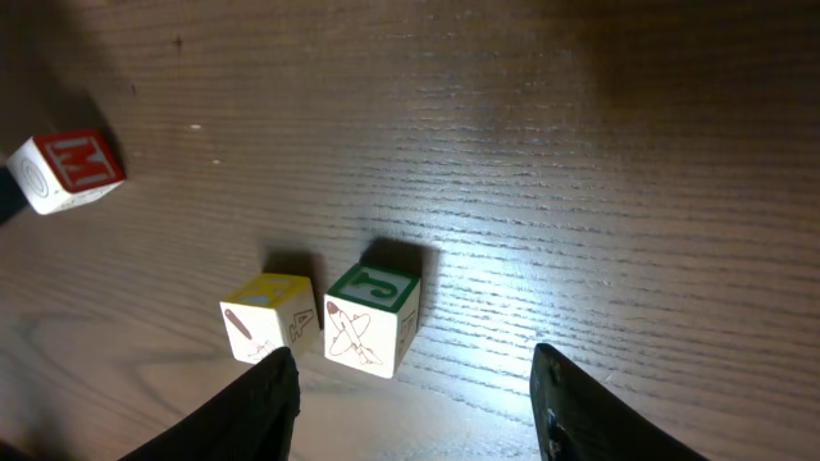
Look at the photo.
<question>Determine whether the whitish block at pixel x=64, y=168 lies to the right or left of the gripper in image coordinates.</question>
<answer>left</answer>
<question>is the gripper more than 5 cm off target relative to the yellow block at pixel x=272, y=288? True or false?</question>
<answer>true</answer>
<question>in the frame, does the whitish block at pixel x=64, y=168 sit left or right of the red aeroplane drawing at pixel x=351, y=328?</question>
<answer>left</answer>
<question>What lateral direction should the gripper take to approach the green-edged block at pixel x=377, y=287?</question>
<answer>left</answer>
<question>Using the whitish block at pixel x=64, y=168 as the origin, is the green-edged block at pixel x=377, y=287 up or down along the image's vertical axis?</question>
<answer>down</answer>
